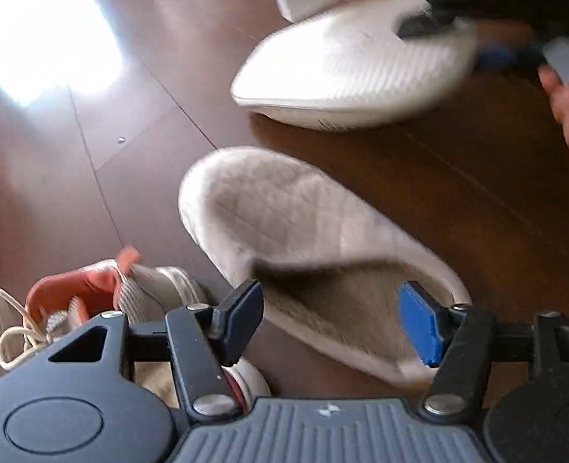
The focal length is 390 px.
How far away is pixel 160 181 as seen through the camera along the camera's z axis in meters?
0.426

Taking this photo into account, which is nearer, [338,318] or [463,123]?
[338,318]

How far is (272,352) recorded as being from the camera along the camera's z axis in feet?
0.958

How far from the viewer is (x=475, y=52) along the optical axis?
0.737 ft

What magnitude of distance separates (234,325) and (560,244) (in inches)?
10.62

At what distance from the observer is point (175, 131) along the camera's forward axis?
46.1cm

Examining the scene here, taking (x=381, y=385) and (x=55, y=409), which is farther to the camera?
(x=381, y=385)

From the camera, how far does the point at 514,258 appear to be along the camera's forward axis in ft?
0.858

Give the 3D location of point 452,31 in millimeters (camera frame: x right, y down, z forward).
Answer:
(111, -134, 221)

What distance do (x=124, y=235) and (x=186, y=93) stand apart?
21.5 centimetres

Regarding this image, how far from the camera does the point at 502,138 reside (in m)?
0.314

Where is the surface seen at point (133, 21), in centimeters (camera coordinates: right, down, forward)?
(-34.4, -44.5, 72.5)

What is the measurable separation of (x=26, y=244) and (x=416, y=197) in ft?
1.643

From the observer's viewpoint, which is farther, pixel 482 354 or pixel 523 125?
pixel 523 125

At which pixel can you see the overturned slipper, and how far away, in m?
(347,75), 0.276 m

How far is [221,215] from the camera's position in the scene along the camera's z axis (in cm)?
28.3

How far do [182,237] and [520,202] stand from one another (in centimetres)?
30.8

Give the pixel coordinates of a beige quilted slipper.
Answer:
(310, 254)

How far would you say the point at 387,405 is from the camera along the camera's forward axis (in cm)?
6.0
